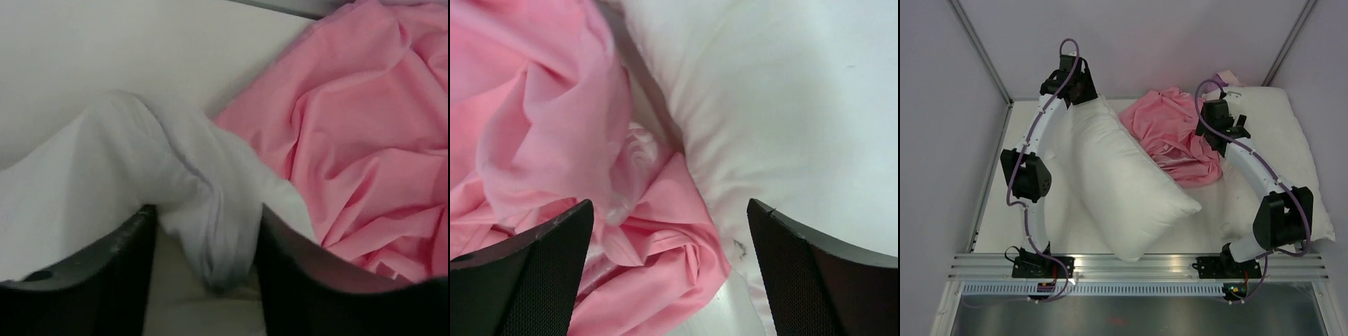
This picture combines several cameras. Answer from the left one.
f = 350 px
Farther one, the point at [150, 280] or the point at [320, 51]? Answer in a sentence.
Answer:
It would be the point at [320, 51].
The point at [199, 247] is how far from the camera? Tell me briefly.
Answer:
Close to 0.143 meters.
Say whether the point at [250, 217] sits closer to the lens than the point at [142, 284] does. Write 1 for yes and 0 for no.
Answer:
0
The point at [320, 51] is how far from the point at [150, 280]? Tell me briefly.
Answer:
Somewhere around 0.345 meters.
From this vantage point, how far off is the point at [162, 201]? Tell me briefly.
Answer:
Looks like 0.157 meters.
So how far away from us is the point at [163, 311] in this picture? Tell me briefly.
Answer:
Roughly 0.143 meters from the viewpoint.
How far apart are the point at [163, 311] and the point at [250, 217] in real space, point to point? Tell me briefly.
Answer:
Roughly 0.053 meters.
